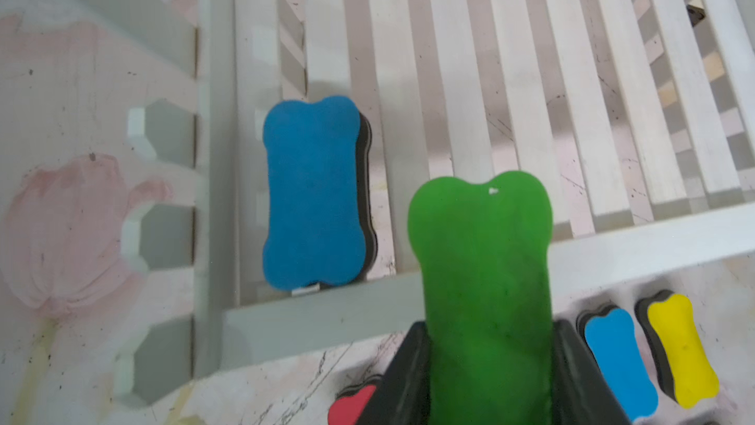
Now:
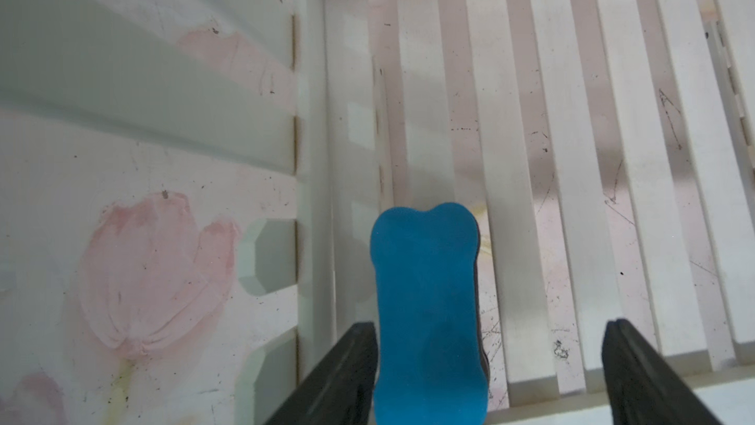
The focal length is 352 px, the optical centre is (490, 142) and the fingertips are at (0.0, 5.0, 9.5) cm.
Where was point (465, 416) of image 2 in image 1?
[343, 266]
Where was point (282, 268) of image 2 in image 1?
[178, 146]
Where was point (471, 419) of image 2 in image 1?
[349, 269]
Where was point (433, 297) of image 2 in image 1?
[319, 170]
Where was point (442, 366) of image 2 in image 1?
[324, 225]
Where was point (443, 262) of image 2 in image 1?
[329, 141]
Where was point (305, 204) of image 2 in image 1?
[204, 99]
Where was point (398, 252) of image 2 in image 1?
[288, 135]
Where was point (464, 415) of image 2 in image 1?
[342, 266]
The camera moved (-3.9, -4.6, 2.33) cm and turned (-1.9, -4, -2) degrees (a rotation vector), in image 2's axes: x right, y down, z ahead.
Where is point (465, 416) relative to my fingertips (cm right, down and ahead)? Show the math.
Same point in image 1: (343, 266)
Lens distortion: small
Without the rotation = (343, 266) rotated by (1.9, 4, 2) degrees = (369, 245)
Disparity in y = 245 - 416 = -171 px
Pixels from centre = 245 - 142 = 103 px
Depth = (focal length × move down - pixels from centre × move ahead) / disparity = (352 × (-4.6) - 103 × 2.33) / (-171) = (-1619.2 - 239.99) / (-171) = -1859.19 / (-171) = 10.9 cm
Right of the camera ≈ -0.8 cm
Down from the camera ≈ 8.0 cm
From the fingertips = (right, down, depth) - fingertips = (-0.8, 8.0, 10.9) - (0.0, 5.0, 9.5) = (-0.8, 3.0, 1.4) cm
Would the fingertips close on that exact spot? no
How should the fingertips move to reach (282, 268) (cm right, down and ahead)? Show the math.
Same point in image 1: (178, 146)
Lens distortion: small
Without the rotation = (178, 146) rotated by (1.9, 4, 2) degrees = (219, 125)
Disparity in y = 125 - 268 = -143 px
Pixels from centre = 125 - 142 = -17 px
Depth = (focal length × move down - pixels from centre × move ahead) / disparity = (352 × (-4.6) - (-17) × 2.33) / (-143) = (-1619.2 - (-39.61)) / (-143) = -1579.59 / (-143) = 11.0 cm
Right of the camera ≈ -6.5 cm
Down from the camera ≈ 3.7 cm
From the fingertips = (right, down, depth) - fingertips = (-6.5, 3.7, 11.0) - (0.0, 5.0, 9.5) = (-6.5, -1.3, 1.5) cm
Would the fingertips close on that exact spot? no
